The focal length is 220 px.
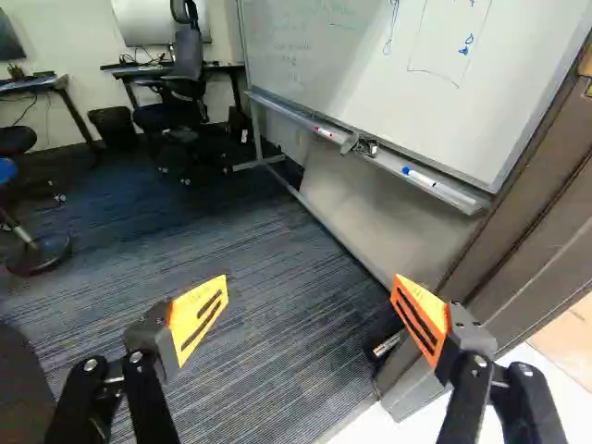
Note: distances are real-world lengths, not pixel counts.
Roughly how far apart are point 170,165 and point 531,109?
2.60 m

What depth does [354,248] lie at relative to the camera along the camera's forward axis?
1349mm

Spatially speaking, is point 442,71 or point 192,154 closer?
point 442,71

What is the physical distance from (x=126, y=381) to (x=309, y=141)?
1849 mm

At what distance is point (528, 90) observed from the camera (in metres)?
0.44

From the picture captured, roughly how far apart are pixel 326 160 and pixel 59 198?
2131 mm

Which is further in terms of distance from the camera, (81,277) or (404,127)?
(81,277)

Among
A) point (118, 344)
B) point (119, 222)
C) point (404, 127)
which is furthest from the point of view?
point (119, 222)

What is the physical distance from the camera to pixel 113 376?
0.10m

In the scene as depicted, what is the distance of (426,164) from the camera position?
0.68 meters

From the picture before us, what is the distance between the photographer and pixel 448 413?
8.4 cm

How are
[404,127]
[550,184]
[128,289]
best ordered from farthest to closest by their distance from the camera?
1. [128,289]
2. [404,127]
3. [550,184]

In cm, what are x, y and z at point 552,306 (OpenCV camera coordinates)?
(32.6, 10.0, 28.0)

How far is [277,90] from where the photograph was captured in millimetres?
1363

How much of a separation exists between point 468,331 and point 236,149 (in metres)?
2.80

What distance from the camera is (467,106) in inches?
21.60

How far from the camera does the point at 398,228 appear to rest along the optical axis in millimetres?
1081

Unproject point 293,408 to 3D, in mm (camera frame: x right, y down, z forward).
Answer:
(-39, 644, 793)

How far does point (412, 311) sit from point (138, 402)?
0.507 feet

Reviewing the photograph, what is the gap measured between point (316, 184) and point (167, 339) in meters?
1.55

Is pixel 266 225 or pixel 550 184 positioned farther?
pixel 266 225

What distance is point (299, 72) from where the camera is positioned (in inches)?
43.70

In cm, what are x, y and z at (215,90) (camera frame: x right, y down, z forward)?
(-114.0, -179.6, 279.3)
